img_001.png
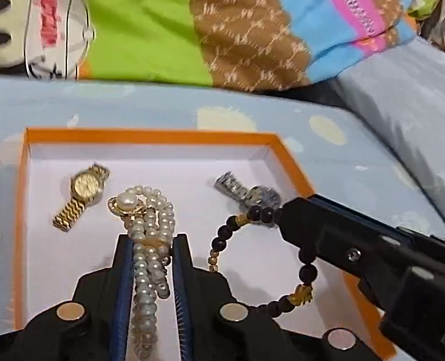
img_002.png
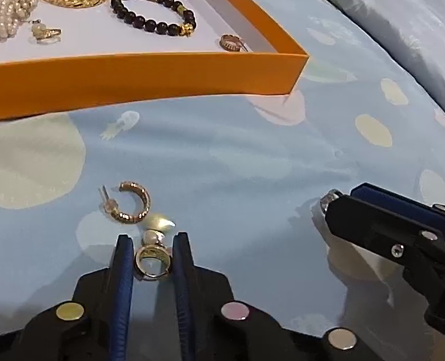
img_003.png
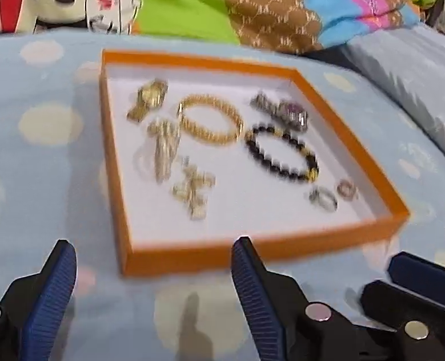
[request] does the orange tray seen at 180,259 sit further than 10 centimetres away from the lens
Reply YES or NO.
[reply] YES
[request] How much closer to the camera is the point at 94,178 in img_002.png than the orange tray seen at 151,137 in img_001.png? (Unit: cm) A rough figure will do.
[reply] 12 centimetres
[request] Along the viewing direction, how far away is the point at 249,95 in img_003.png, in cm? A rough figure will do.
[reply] 35 centimetres
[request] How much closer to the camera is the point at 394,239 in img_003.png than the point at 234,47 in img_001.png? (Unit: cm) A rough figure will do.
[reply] 16 centimetres
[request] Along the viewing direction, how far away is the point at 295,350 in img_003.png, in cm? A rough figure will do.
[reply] 7 centimetres
